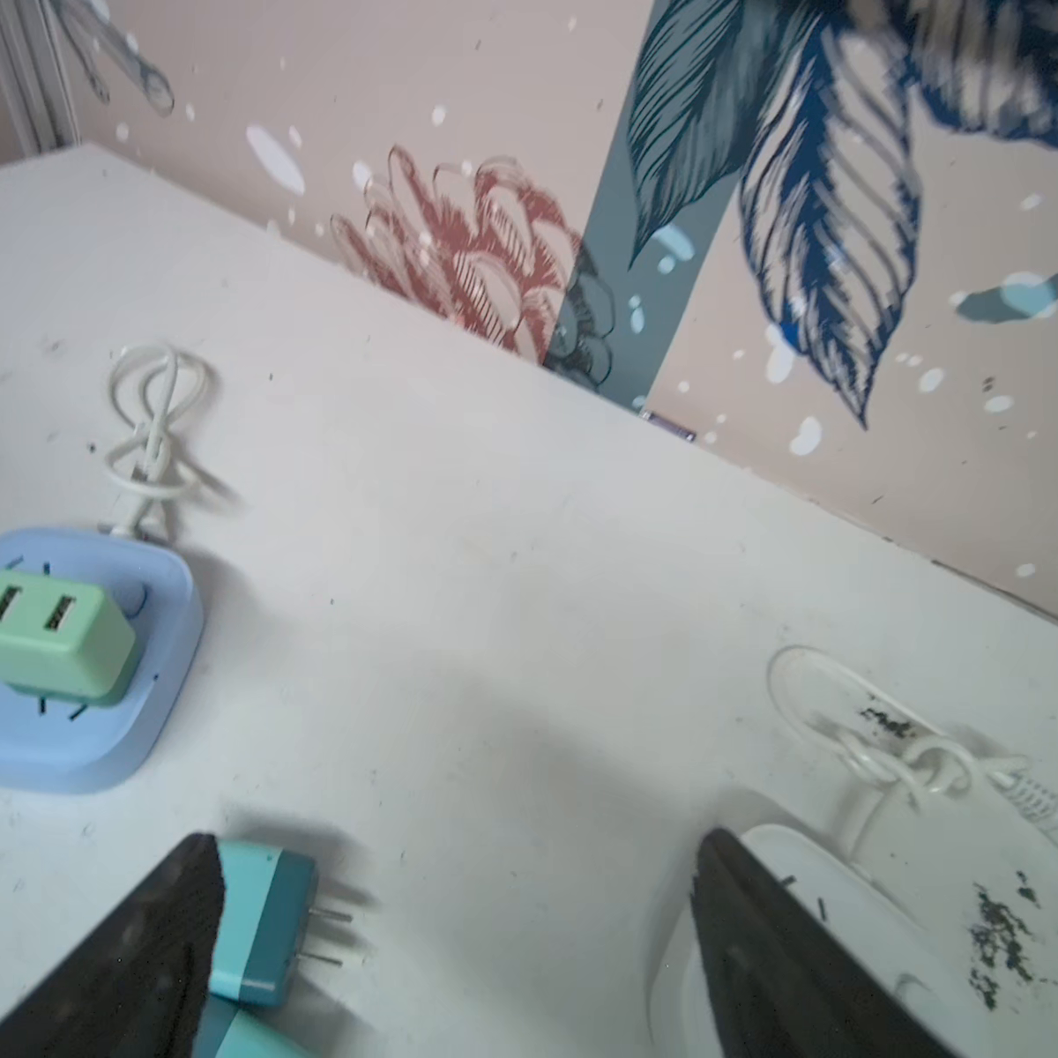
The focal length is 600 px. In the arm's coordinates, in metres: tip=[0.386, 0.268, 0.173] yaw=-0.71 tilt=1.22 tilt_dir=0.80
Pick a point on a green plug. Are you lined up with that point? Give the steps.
Green plug: pixel (48, 633)
Spot straight below the gripper: (386, 996)
Gap right in the picture ≈ -0.121 m
Gap up in the picture ≈ 0.081 m
Picture right, in the arm's axes = (cos(yaw), sin(yaw)) = (cos(-0.71), sin(-0.71)) = (0.758, -0.652)
Picture up, in the arm's axes = (-sin(yaw), cos(yaw)) = (0.652, 0.758)
Move = gap right × picture right + gap up × picture up = -0.121 × (0.758, -0.652) + 0.081 × (0.652, 0.758) = (-0.039, 0.140) m
New position = tip + move = (0.386, 0.268) + (-0.039, 0.140) = (0.347, 0.408) m
Length of the move = √((-0.039)² + 0.140²) = 0.145 m
Lined up (within 0.02 m)? 0.145 ≥ 0.02, so no
